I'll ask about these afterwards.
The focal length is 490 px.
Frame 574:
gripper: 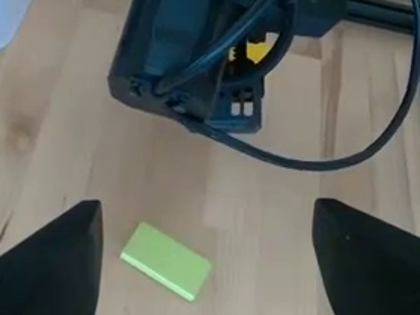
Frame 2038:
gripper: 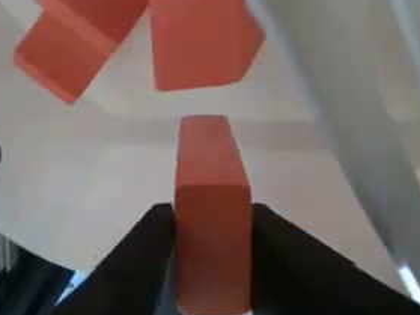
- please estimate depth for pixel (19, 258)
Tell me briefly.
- The distance from the camera to pixel (19, 258) is 0.236 m.
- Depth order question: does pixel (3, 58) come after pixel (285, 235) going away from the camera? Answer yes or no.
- Yes.
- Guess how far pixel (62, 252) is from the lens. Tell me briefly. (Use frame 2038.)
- Along the camera's viewing axis, pixel (62, 252) is 0.219 m out.
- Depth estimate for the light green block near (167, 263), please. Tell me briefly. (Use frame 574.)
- The distance between the lens and the light green block near (167, 263) is 0.352 m.
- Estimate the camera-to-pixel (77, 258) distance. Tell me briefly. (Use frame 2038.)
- Measured from the camera, pixel (77, 258) is 0.216 m away.
